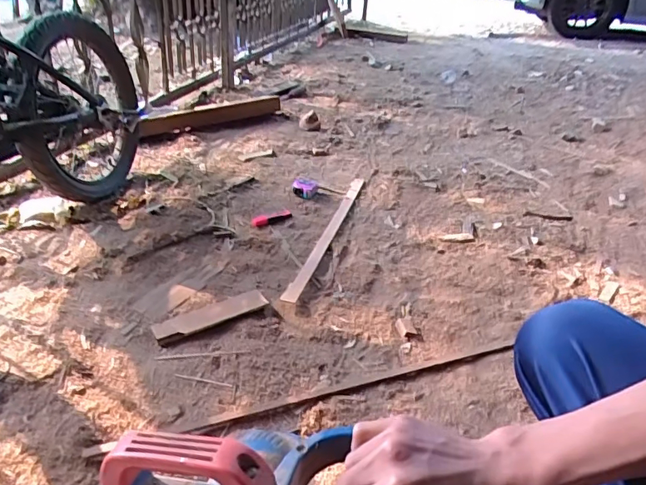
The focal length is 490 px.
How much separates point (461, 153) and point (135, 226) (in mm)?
1154

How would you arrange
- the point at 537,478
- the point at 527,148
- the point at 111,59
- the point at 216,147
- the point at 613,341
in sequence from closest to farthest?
the point at 537,478 → the point at 613,341 → the point at 111,59 → the point at 216,147 → the point at 527,148

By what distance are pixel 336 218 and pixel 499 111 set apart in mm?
1363

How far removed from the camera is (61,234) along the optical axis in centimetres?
108.3

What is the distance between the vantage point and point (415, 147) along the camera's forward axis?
5.741ft

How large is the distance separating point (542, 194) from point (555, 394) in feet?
3.954

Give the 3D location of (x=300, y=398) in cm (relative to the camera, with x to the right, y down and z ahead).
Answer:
(-3.3, 23.5, 73.4)

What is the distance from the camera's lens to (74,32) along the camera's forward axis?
3.561 feet

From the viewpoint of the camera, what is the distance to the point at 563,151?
5.926 ft

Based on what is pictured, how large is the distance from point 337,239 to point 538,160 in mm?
979

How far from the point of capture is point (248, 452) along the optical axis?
337 mm

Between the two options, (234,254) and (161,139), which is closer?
(234,254)

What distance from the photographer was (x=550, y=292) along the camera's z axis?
40.92 inches

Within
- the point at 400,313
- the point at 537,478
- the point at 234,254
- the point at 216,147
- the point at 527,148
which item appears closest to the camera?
the point at 537,478

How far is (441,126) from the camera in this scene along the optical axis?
1988mm

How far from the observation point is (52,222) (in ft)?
3.662

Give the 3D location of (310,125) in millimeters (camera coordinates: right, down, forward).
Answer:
(-47, -425, 1770)

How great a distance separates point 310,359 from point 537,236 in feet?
2.418

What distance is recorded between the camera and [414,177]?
59.45 inches

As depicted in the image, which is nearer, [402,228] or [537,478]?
[537,478]

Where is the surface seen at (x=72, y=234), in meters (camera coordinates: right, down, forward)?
(-0.557, -0.018, 1.085)

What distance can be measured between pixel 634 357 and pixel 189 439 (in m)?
0.370

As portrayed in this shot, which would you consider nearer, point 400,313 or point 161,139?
point 400,313
